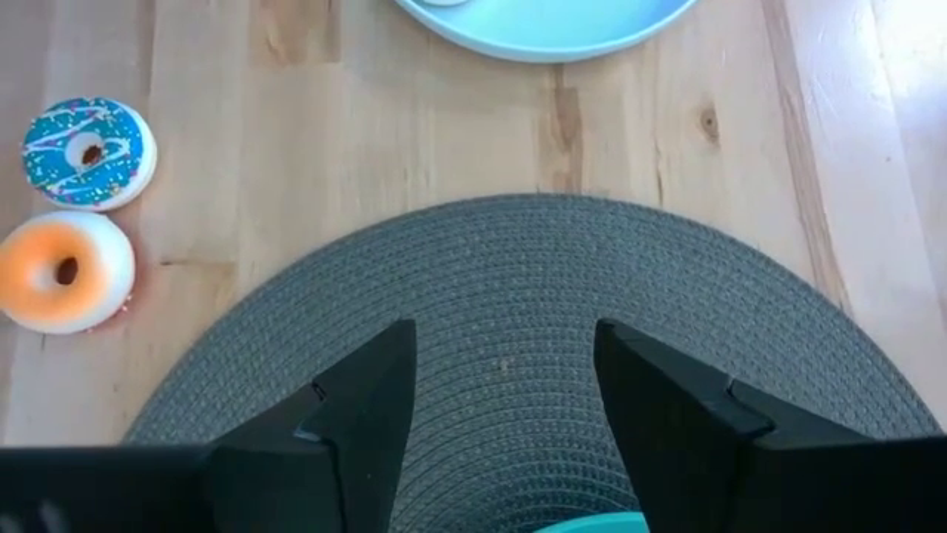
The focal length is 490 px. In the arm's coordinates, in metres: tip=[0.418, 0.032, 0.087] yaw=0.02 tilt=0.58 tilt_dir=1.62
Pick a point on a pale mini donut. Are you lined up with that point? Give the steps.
Pale mini donut: pixel (56, 308)
Going straight down, the gripper lands at: (501, 361)
Offset right in the picture: about -0.169 m
Offset up in the picture: about 0.018 m
Picture right, in the arm's axes = (cos(yaw), sin(yaw)) = (cos(0.02), sin(0.02)) = (1.000, 0.020)
Picture up, in the arm's axes = (-sin(yaw), cos(yaw)) = (-0.020, 1.000)
Move = offset right * picture right + offset up * picture up = -0.169 * (1.000, 0.020) + 0.018 * (-0.020, 1.000) = (-0.169, 0.015) m
Target = tip + move = (0.418, 0.032) + (-0.169, 0.015) = (0.249, 0.047) m
Distance to move = sqrt((-0.169)^2 + 0.015^2) = 0.170 m
Lined up (within 0.02 m)? 0.170 >= 0.02, so no
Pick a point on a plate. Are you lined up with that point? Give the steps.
Plate: pixel (521, 30)
Going straight down, the gripper lands at: (501, 361)
Offset right in the picture: about 0.011 m
Offset up in the picture: about 0.150 m
Picture right, in the arm's axes = (cos(yaw), sin(yaw)) = (cos(0.02), sin(0.02)) = (1.000, 0.020)
Picture up, in the arm's axes = (-sin(yaw), cos(yaw)) = (-0.020, 1.000)
Move = offset right * picture right + offset up * picture up = 0.011 * (1.000, 0.020) + 0.150 * (-0.020, 1.000) = (0.008, 0.150) m
Target = tip + move = (0.418, 0.032) + (0.008, 0.150) = (0.426, 0.182) m
Distance to move = sqrt(0.008^2 + 0.150^2) = 0.150 m
Lined up (within 0.02 m)? 0.150 >= 0.02, so no
